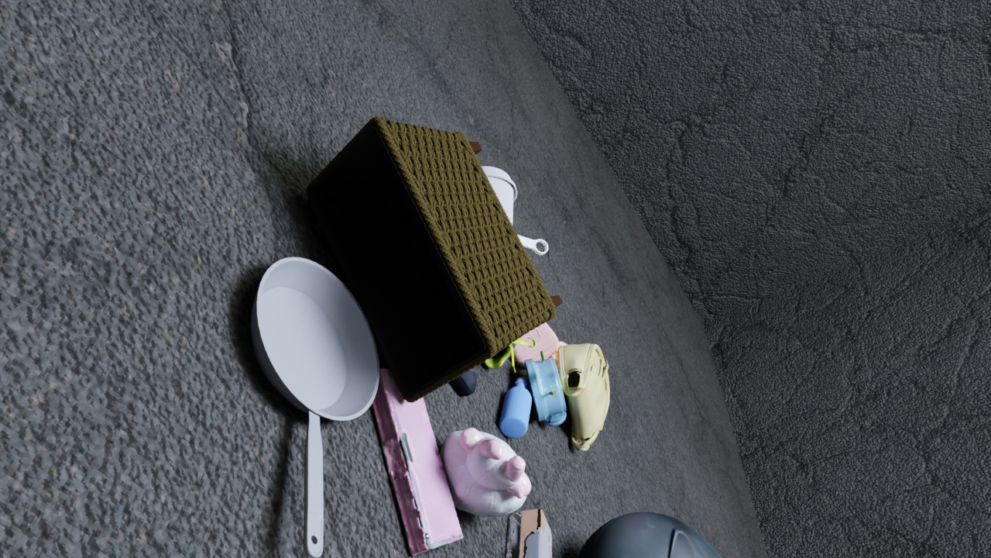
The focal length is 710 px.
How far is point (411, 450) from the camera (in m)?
0.896
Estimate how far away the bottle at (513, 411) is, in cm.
124.0
